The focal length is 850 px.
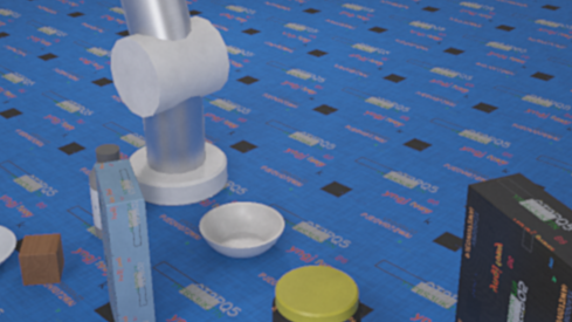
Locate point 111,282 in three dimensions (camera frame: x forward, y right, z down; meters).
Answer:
(0.903, -0.185, 0.129)

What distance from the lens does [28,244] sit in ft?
3.29

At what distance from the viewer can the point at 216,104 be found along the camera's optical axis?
145.9 cm

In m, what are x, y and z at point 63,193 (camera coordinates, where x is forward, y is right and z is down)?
(1.192, -0.314, 0.046)

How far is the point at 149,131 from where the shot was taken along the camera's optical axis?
3.785ft

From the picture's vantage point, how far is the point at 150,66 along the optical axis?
1.06 metres

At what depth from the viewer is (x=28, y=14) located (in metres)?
1.91

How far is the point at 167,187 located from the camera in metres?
1.14

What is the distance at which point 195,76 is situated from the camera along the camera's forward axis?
1104 mm

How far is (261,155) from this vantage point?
1.29m

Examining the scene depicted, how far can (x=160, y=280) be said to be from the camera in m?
1.01

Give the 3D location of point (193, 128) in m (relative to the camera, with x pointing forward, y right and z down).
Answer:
(1.150, -0.126, -0.045)
